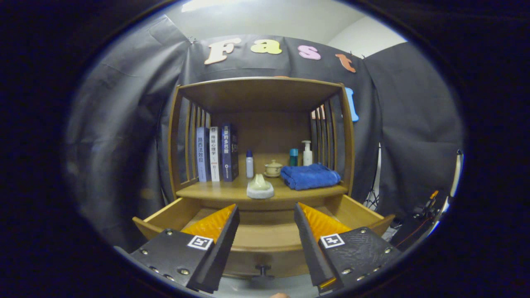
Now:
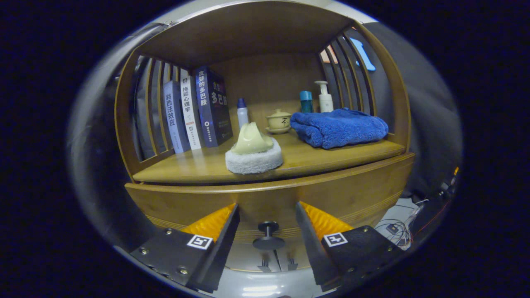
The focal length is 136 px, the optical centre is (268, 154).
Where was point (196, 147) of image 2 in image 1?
[216, 180]
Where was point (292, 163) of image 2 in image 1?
[279, 195]
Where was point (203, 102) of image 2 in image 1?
[225, 151]
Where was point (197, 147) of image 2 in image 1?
[216, 180]
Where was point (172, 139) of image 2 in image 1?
[198, 171]
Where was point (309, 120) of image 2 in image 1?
[290, 174]
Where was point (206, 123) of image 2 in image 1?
[226, 165]
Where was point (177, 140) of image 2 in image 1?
[203, 172]
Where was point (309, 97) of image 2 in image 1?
[295, 153]
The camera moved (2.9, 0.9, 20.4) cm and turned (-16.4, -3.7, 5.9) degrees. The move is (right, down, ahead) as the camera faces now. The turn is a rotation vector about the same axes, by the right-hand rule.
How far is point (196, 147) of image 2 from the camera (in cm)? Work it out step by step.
Match in image 1: (216, 180)
Lens distortion: too large to triangulate
Estimated depth ≈ 34.5 cm
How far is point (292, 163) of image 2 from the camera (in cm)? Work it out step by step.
Match in image 1: (279, 195)
Lens distortion: too large to triangulate
Estimated depth ≈ 17.0 cm
